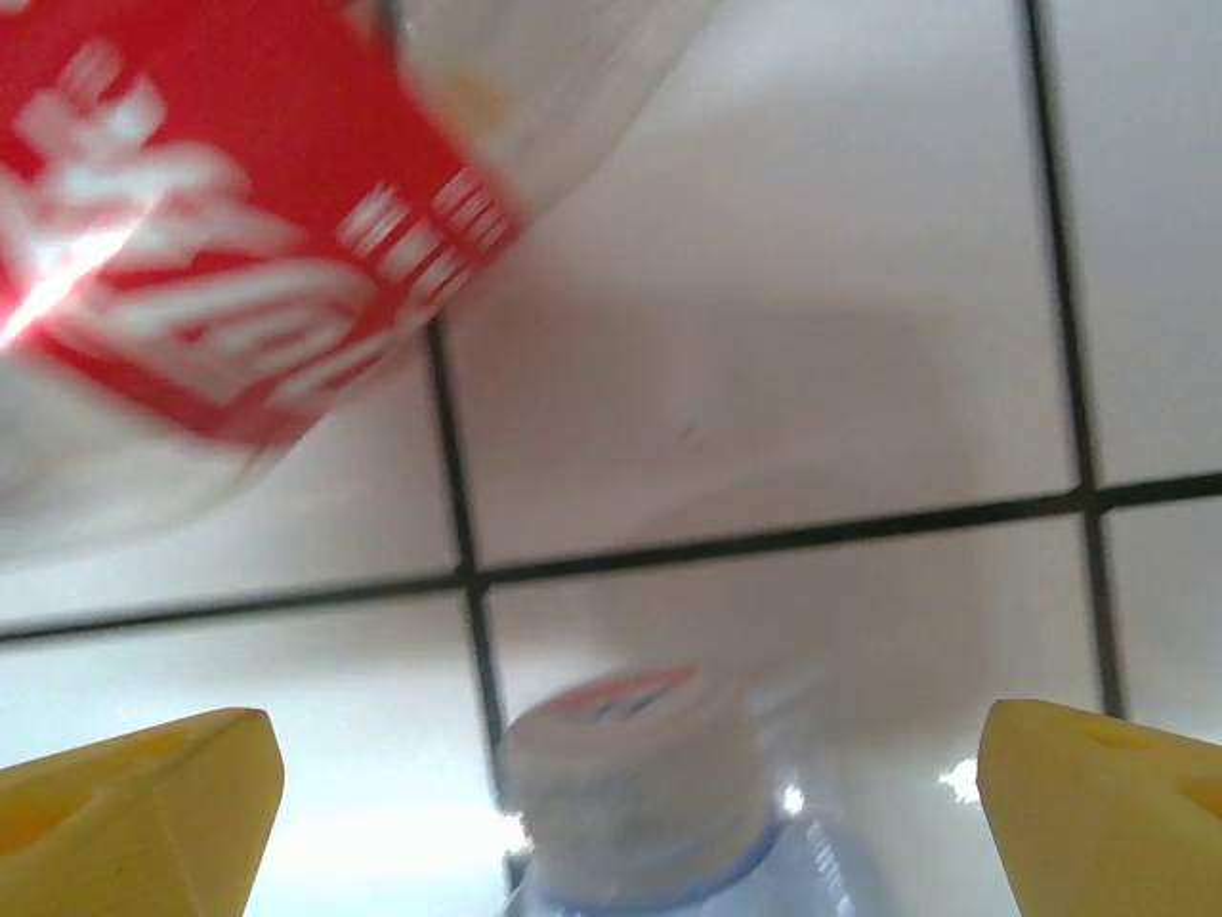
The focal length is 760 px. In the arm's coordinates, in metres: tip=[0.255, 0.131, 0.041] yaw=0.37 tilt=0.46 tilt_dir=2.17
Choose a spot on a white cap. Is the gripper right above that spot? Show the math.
White cap: pixel (638, 778)
Spot straight below the gripper: (646, 671)
Offset right in the picture ≈ -0.002 m
Offset up in the picture ≈ -0.019 m
Picture right, in the arm's axes = (cos(yaw), sin(yaw)) = (cos(0.37), sin(0.37)) = (0.932, 0.362)
Picture up, in the arm's axes = (-sin(yaw), cos(yaw)) = (-0.362, 0.932)
Move = offset right × picture right + offset up × picture up = -0.002 × (0.932, 0.362) + (-0.019) × (-0.362, 0.932) = (0.005, -0.018) m
Target = tip + move = (0.255, 0.131) + (0.005, -0.018) = (0.260, 0.113) m
Distance to move = √(0.005² + (-0.018)²) = 0.019 m
Lined up (within 0.02 m)? 0.019 < 0.02, so yes
